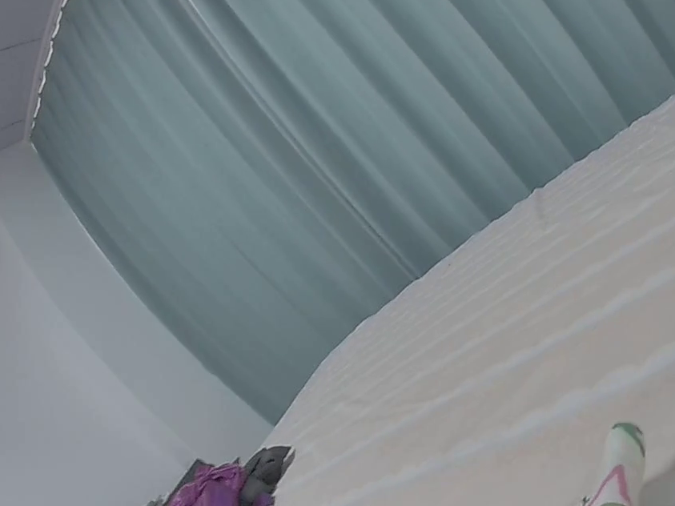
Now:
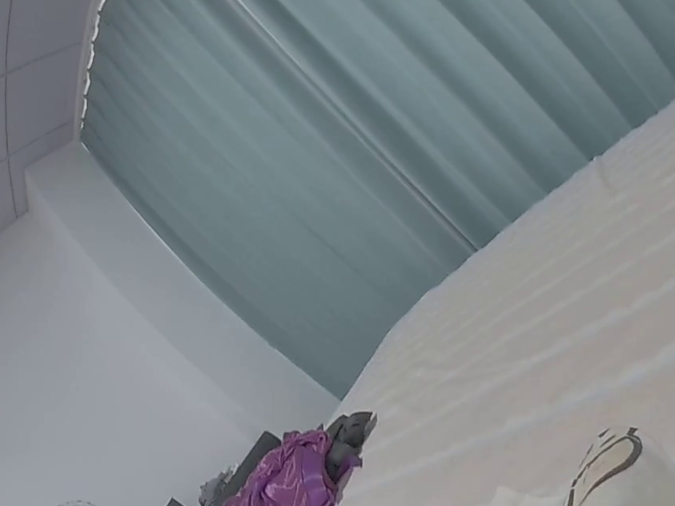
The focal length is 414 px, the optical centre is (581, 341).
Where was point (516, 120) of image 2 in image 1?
[462, 149]
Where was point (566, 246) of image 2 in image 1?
[493, 279]
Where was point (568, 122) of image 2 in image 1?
[514, 154]
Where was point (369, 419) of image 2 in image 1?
[287, 454]
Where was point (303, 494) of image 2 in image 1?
out of view
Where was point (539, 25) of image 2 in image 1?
[490, 54]
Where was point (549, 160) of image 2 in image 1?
[495, 191]
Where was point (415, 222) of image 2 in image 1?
[356, 249]
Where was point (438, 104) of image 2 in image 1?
[385, 129]
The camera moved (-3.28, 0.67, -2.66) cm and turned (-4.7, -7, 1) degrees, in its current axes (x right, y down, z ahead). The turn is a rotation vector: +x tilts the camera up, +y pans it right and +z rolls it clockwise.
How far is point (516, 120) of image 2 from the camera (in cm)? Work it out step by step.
Match in image 1: (462, 149)
Lens distortion: too large to triangulate
Depth ≈ 125.9 cm
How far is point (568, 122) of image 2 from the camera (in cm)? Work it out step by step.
Match in image 1: (514, 154)
Lens distortion: too large to triangulate
Depth ≈ 124.4 cm
